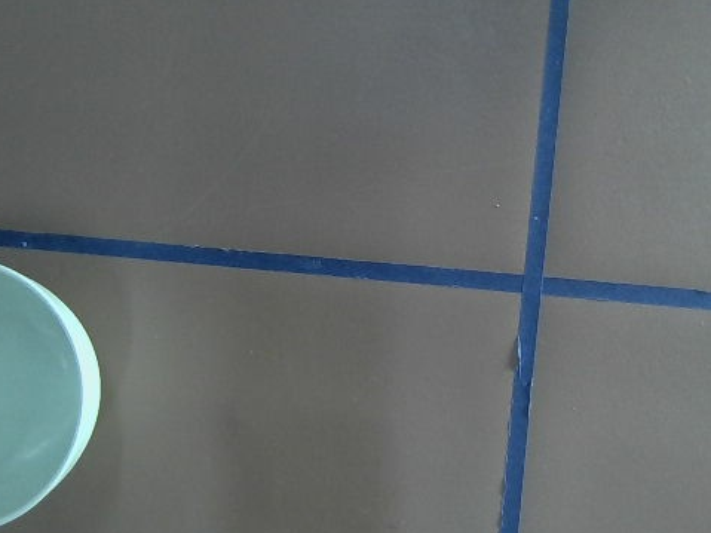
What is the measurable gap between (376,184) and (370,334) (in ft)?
0.274

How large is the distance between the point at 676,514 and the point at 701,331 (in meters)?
0.099

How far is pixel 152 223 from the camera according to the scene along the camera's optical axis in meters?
0.398

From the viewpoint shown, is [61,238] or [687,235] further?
[61,238]

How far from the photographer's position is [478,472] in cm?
36.8

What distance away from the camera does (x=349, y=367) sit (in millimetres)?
379

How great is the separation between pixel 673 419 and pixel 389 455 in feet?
0.505

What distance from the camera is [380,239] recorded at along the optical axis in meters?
0.382

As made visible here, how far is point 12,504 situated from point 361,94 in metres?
0.284

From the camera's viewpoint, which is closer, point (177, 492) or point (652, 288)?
point (652, 288)

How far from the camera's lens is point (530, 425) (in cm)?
36.6

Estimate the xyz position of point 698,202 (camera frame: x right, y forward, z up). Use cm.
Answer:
(18.4, 36.3, 3.4)

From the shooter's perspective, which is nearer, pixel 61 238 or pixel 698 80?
pixel 698 80

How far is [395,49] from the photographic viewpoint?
387mm

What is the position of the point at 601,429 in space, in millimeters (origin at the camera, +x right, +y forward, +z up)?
(133, 361, -88)

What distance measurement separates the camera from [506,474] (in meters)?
0.366

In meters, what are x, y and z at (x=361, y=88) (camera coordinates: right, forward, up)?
(0.004, 0.388, 0.099)

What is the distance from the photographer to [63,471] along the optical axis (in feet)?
1.115

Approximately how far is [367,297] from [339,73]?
0.415 feet

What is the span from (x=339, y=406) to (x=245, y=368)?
0.186 ft

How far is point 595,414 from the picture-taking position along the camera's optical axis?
0.362 m
